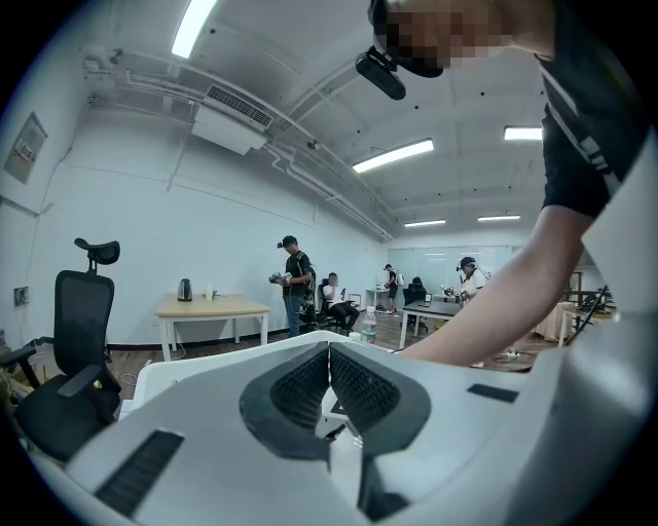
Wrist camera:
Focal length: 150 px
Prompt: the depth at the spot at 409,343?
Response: Depth: 2.496 m.

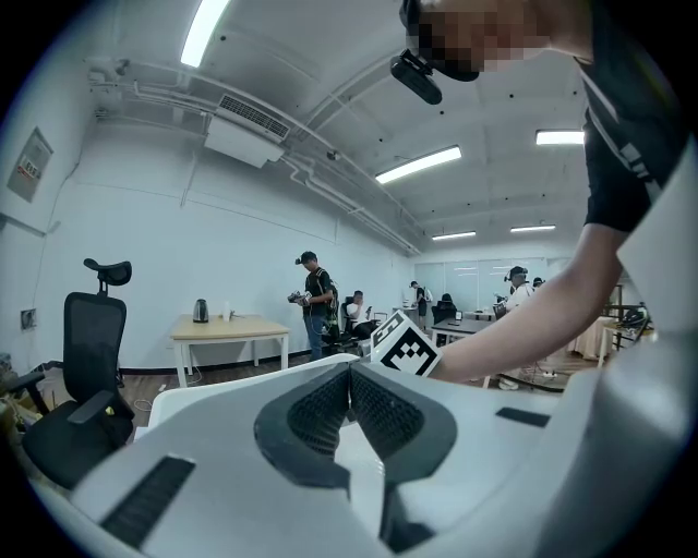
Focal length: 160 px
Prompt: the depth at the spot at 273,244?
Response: Depth: 2.397 m.

